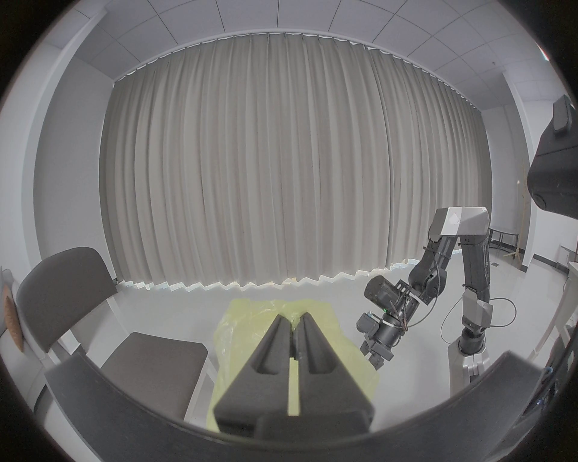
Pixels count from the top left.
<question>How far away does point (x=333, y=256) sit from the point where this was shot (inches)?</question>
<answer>60.1 inches.</answer>
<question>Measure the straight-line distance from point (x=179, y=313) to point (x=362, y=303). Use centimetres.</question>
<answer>156.7 centimetres.</answer>
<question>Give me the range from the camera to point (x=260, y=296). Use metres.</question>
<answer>1.377 metres.</answer>
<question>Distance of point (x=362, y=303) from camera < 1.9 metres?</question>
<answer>Yes.</answer>
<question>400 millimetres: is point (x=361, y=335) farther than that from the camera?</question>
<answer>Yes.</answer>
